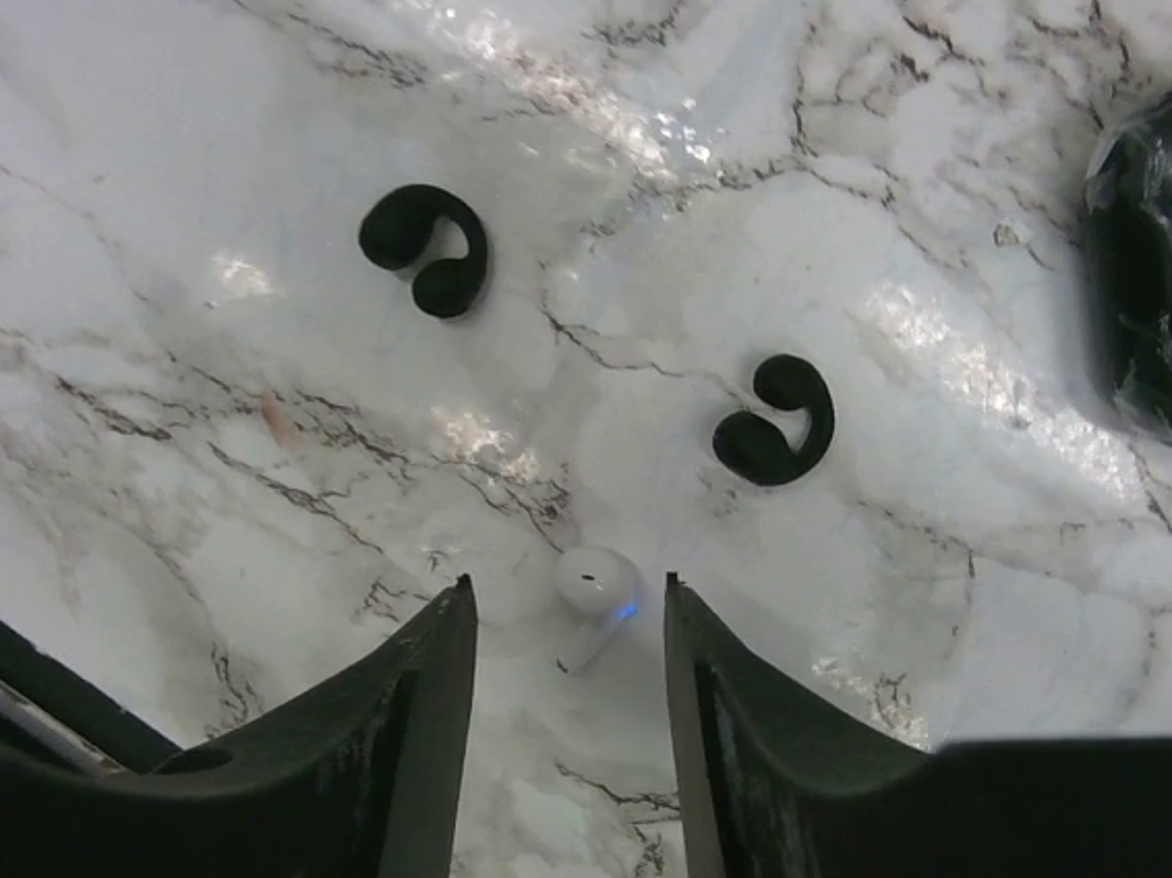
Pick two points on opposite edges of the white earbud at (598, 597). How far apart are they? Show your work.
Actual span ≈ 2.6 cm
Edge pixels: (598, 547), (598, 655)
Span in the image = 655 − 547 = 108 px
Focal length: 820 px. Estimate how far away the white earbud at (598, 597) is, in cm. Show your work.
Distance from the camera = focal length × actual span / span in the image = 820 × 2.6 / 108 = 19.7 cm
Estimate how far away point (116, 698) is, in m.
0.21
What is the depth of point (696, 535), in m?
0.18
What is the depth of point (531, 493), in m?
0.18
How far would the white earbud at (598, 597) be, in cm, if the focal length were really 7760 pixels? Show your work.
Distance from the camera = focal length × actual span / span in the image = 7760 × 2.6 / 108 = 186.8 cm
